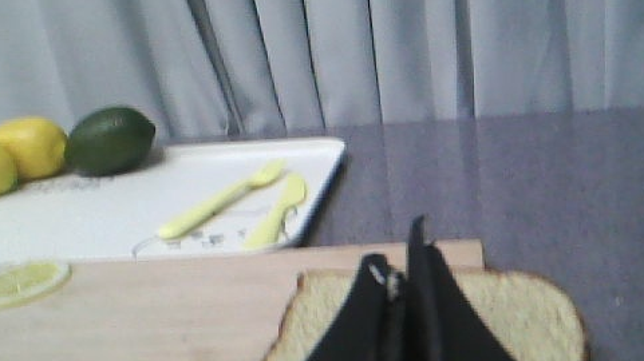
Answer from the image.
> What distance is the bread at pixel column 536, row 322 from the camera at?
[1] 113cm
[2] 15cm
[3] 58cm
[4] 29cm
[4]
> Do we move right or left to line up with the bread at pixel column 536, row 322?
[1] right
[2] left
[1]
